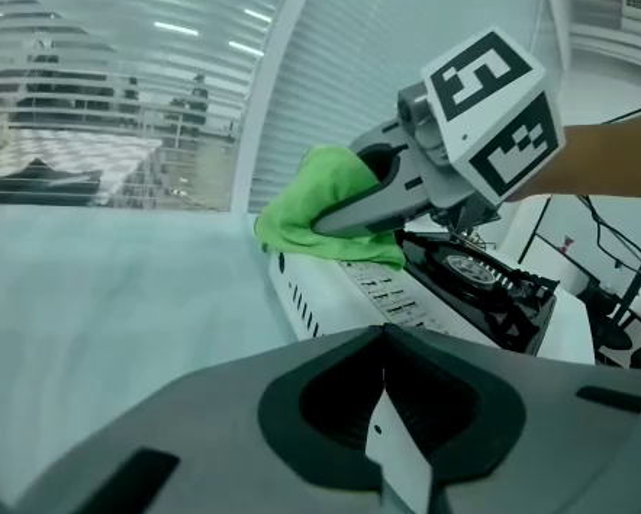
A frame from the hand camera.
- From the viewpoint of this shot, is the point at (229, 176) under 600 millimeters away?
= yes
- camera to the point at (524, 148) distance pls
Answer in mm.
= 72
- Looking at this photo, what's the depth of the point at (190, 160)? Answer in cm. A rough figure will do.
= 35
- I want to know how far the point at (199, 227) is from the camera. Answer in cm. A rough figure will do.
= 34
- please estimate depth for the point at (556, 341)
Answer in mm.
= 221
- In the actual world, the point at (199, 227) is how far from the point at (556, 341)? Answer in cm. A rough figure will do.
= 60
